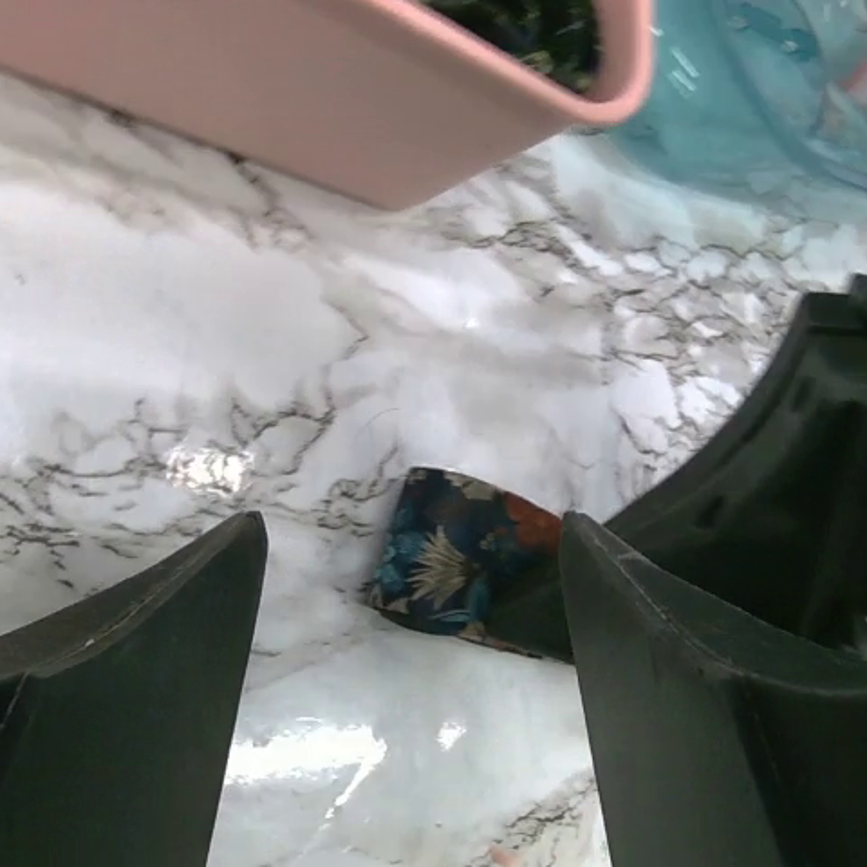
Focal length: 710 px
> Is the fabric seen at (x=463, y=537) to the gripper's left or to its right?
Right
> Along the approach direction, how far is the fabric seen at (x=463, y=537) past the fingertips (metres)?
0.020 metres
